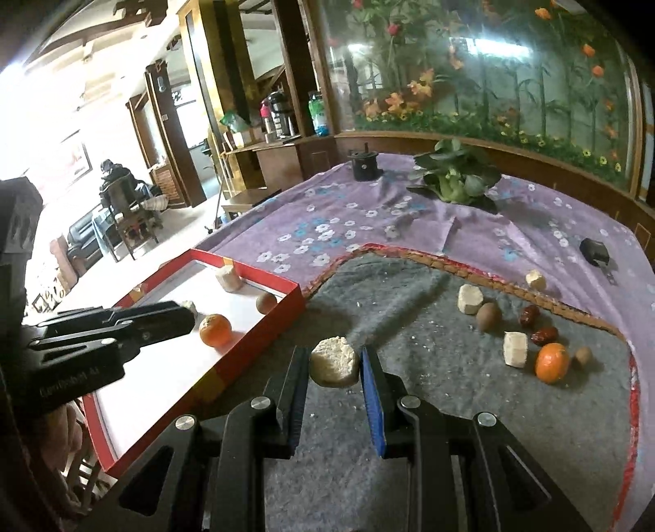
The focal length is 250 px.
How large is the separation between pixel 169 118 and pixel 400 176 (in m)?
3.723

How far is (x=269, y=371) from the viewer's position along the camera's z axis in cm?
21.0

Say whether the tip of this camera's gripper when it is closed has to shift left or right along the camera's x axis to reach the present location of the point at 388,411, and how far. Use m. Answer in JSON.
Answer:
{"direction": "right", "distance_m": 0.018}

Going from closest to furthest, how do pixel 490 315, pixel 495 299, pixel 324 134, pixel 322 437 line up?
pixel 322 437 → pixel 490 315 → pixel 495 299 → pixel 324 134

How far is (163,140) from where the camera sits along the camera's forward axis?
8.500 ft

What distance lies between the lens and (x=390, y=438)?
0.066 metres

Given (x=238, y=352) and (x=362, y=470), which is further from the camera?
(x=238, y=352)

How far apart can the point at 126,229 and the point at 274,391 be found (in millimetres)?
3514

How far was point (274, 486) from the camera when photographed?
0.136 meters

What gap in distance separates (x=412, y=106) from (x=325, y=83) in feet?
1.795

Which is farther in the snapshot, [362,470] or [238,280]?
[238,280]

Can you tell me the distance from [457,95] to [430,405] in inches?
57.06

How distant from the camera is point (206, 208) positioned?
3.049m

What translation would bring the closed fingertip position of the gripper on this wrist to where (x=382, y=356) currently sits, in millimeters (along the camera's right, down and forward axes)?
(43, 19, 76)

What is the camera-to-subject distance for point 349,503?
12.2 cm

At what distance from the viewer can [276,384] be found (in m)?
0.091

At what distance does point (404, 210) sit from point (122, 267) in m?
3.297

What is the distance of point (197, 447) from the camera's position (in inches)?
2.27

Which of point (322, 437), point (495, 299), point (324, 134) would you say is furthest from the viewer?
point (324, 134)

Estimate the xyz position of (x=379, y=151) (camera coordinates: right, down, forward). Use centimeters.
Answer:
(28.5, -80.4, 127.4)

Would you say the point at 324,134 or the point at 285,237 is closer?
the point at 285,237

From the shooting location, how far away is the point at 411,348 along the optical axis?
20.7cm

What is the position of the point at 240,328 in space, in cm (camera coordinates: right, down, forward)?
(-9.4, 3.9, 25.1)

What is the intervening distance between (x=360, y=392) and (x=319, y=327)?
7.9cm

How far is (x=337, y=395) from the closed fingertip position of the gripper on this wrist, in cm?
7.0

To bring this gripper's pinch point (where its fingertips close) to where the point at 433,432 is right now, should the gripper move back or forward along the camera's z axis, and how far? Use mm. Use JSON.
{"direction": "back", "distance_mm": 68}

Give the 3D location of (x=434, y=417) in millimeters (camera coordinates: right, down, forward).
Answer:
(33, 40, 68)
